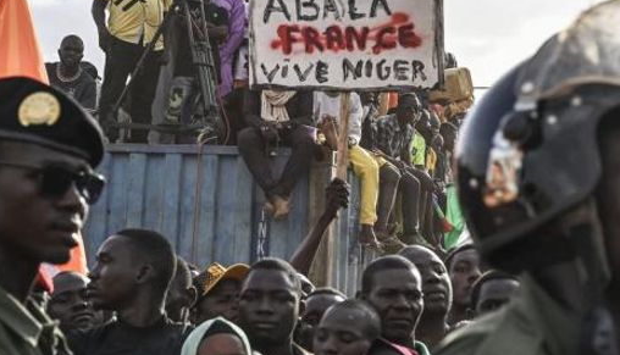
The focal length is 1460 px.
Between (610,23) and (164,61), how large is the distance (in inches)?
416

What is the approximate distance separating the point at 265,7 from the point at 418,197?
4129mm

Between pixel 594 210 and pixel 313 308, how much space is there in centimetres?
484

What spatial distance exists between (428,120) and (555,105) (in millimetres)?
13233

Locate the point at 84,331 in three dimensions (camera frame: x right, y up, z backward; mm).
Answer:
(-923, -631, -6028)

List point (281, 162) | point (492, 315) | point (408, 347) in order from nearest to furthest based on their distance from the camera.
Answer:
point (492, 315), point (408, 347), point (281, 162)

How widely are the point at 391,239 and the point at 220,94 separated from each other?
2.08 meters

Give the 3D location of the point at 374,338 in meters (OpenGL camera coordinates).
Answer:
(0.25, -0.64, -5.79)

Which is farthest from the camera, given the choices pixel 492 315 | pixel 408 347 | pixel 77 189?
pixel 408 347

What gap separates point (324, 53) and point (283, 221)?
7.76 ft

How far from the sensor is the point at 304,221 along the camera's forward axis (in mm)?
11862

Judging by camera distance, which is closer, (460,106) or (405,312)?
(405,312)

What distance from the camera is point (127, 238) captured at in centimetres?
611

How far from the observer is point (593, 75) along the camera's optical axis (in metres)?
2.20

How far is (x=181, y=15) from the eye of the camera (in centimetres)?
1257

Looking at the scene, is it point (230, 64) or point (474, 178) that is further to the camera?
point (230, 64)

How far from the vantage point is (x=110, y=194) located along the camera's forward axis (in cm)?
1228

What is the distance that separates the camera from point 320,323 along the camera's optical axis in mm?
5882

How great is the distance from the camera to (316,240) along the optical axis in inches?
359

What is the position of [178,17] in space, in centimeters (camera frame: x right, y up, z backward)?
(-112, 137, -1257)

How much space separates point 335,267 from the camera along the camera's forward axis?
12040mm

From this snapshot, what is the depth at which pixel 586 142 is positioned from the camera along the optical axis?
218 centimetres

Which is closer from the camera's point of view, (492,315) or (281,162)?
(492,315)
